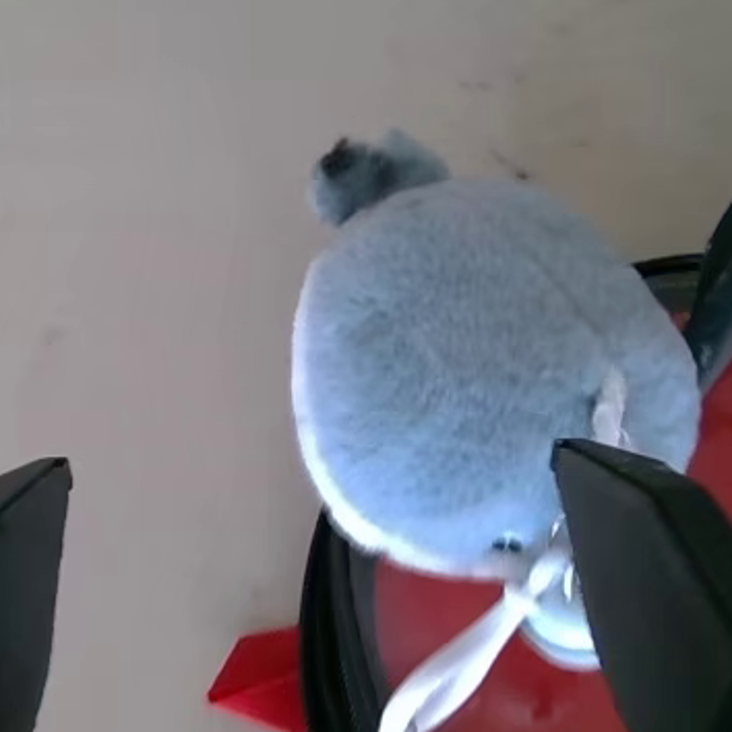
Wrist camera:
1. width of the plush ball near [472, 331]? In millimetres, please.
78 millimetres, roughly.
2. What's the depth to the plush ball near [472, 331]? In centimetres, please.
I'd say 15 centimetres.
